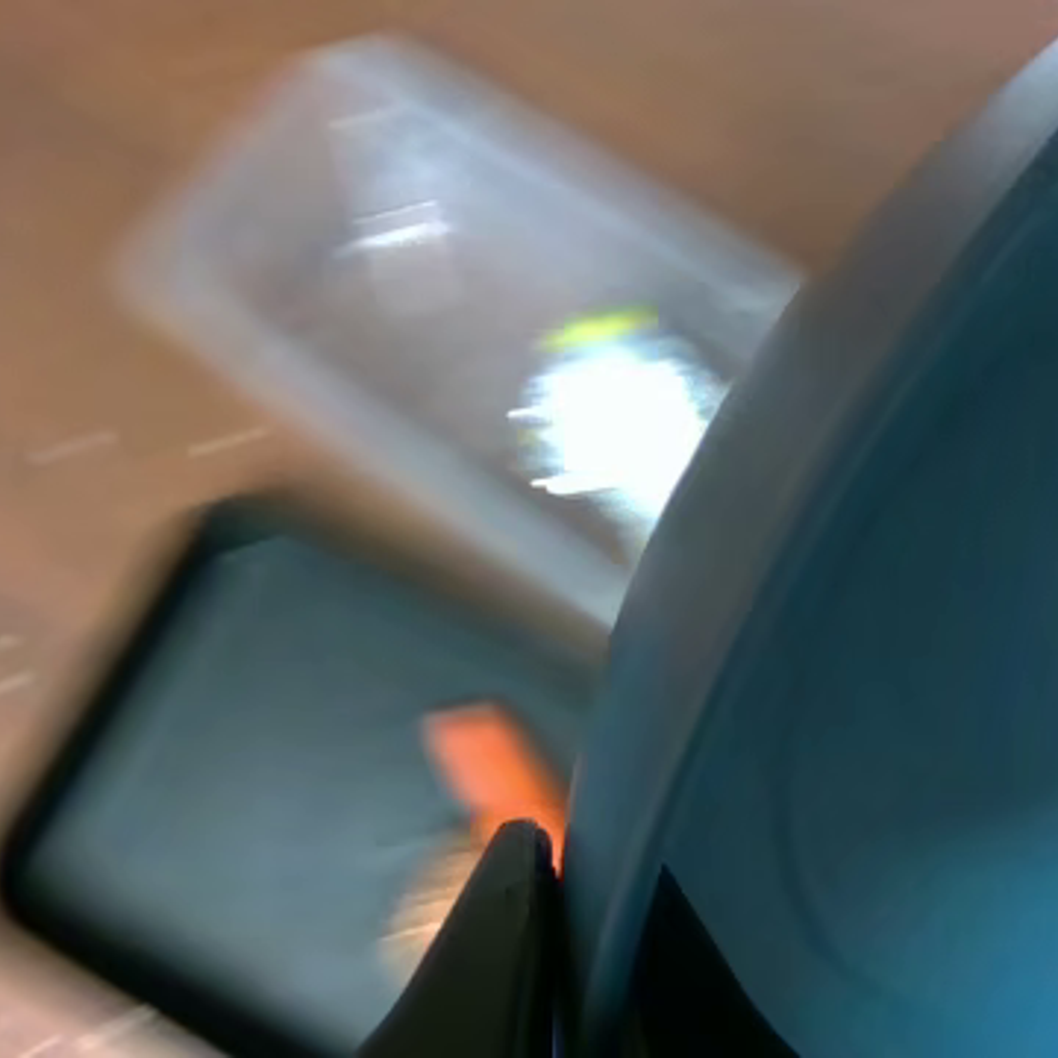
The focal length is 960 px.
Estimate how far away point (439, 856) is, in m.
0.388
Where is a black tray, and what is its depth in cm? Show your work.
Location: (274, 794)
Endpoints: (152, 1006), (418, 580)
Size in pixels = √((418 - 152)² + (1006 - 580)²) = 502 px
True size ≈ 19.8 cm
Distance = focal length × true size / size in pixels = 960 × 19.8 / 502 = 37.9 cm
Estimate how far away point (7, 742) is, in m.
0.398
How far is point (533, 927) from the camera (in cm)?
7.0
